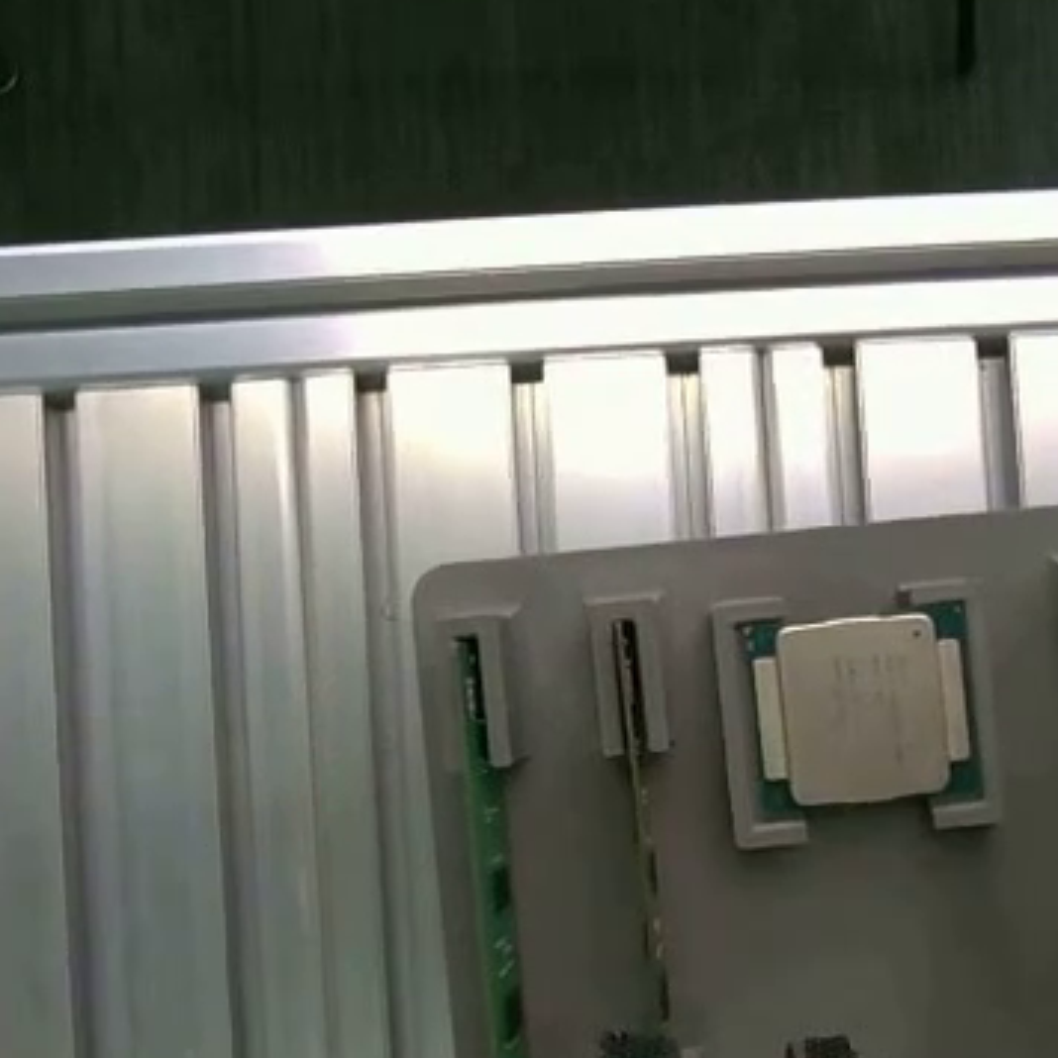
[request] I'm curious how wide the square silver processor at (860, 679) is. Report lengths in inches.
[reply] 1.5 inches.
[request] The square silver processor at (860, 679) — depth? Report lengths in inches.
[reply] 10.9 inches.
